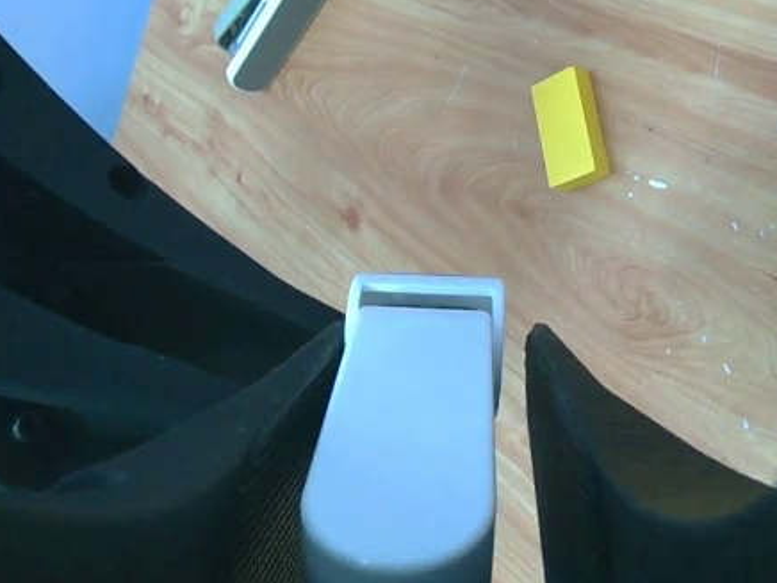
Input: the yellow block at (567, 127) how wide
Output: Best guess: 1.1 in.
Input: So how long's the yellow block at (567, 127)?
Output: Roughly 2.1 in.
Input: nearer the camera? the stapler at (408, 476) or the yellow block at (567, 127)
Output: the stapler
